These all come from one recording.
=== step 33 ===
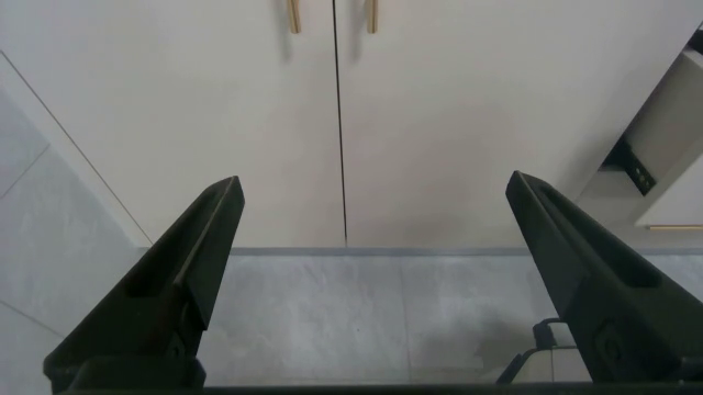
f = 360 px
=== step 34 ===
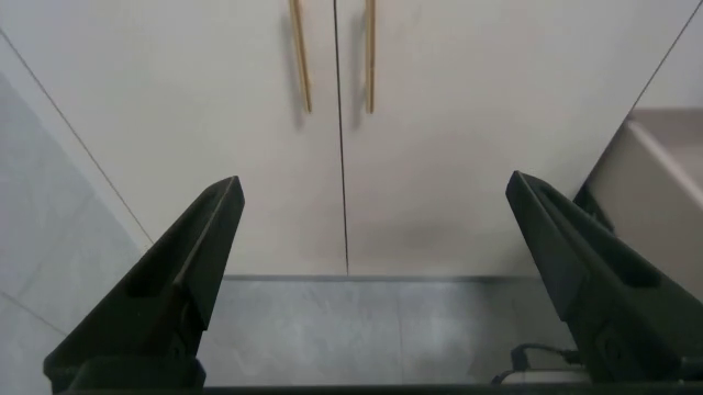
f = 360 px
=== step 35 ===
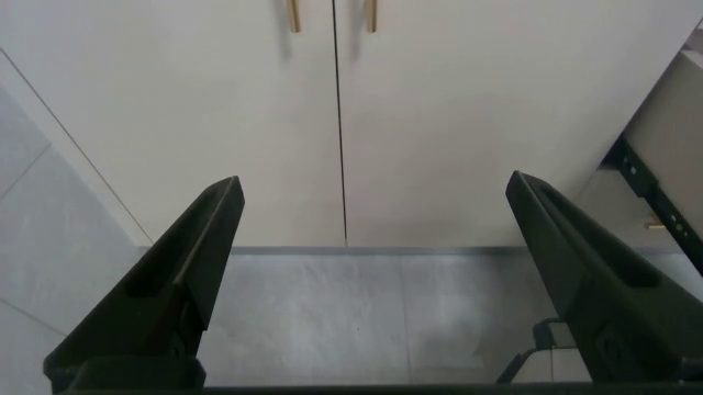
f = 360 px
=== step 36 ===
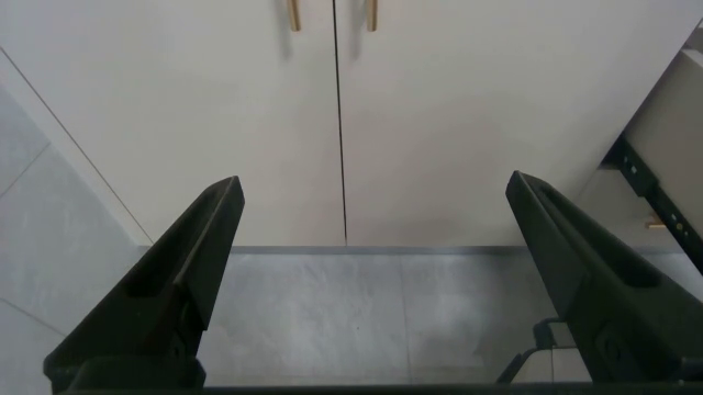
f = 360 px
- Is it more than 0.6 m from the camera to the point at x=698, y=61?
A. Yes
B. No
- B.
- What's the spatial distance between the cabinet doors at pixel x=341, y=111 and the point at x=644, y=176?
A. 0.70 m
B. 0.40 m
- B.
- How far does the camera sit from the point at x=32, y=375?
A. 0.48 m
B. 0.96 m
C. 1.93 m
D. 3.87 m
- A.
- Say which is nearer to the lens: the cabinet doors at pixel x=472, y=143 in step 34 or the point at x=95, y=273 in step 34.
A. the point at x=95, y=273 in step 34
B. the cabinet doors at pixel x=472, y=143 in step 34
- B.
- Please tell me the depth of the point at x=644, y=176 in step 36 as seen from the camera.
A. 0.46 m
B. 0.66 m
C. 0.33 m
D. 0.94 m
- A.
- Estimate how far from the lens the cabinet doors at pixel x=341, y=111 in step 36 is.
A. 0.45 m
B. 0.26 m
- A.
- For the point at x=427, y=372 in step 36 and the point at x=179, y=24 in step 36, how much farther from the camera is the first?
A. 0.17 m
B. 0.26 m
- B.
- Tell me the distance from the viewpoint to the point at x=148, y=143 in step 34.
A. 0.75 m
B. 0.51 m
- B.
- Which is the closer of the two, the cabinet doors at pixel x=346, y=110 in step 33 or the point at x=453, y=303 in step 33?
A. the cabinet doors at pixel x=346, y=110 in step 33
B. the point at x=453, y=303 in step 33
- A.
